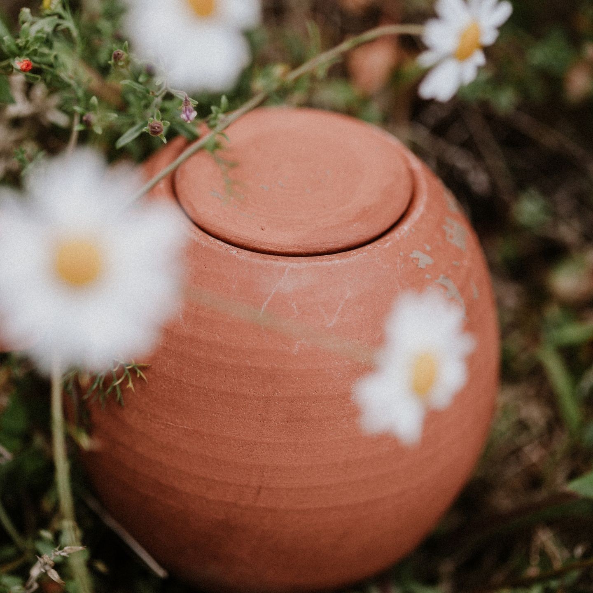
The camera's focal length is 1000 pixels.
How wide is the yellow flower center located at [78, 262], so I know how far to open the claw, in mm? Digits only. 12
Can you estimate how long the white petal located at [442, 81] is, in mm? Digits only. 16
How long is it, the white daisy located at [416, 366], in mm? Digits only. 42
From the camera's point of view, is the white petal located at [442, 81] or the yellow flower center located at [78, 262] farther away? white petal
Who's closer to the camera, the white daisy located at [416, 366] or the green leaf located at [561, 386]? white daisy
